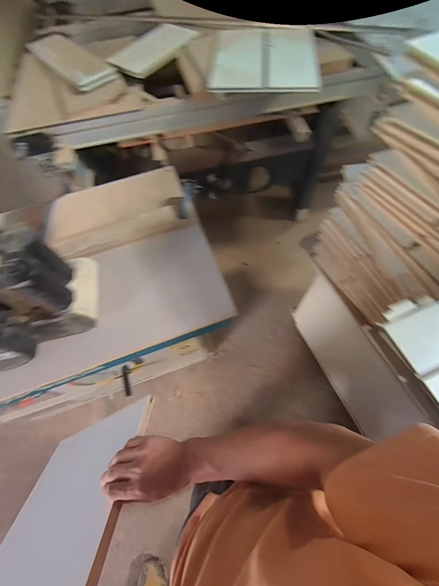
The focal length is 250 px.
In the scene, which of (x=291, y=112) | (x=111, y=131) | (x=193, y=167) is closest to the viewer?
(x=111, y=131)

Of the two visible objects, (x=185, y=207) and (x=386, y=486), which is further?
(x=185, y=207)

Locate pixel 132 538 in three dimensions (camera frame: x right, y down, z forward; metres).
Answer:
(-0.392, 1.112, 1.131)

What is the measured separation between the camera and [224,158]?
1.36m

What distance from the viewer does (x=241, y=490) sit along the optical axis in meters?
0.38

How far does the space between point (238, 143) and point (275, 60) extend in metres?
0.47

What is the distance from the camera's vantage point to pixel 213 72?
2.793ft

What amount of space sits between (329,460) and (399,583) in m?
0.18

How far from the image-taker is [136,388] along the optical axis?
1423 millimetres

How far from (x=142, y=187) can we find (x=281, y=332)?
1043 millimetres

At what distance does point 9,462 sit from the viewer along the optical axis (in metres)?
1.41

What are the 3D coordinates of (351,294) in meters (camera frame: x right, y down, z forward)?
(0.472, 0.007, 0.891)

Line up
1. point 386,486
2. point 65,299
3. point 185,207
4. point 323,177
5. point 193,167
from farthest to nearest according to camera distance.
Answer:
point 323,177 → point 193,167 → point 185,207 → point 65,299 → point 386,486

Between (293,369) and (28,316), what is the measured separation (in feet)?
4.10

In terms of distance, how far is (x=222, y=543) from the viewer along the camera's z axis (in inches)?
12.09

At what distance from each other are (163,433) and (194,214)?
3.781 feet

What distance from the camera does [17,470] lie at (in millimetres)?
1346

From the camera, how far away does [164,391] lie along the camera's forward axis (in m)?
1.46

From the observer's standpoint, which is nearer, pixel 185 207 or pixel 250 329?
pixel 185 207

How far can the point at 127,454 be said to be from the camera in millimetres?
416

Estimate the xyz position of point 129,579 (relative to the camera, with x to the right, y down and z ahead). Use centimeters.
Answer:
(-38.3, 122.4, 106.7)

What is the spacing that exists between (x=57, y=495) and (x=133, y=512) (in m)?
0.85

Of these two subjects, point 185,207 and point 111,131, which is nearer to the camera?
point 185,207
